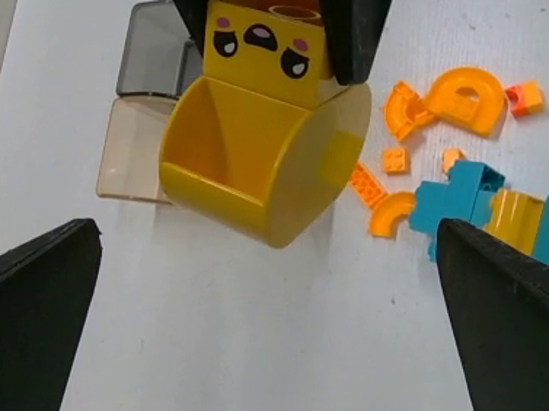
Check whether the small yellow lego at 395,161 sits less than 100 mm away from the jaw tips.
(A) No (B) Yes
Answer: (A)
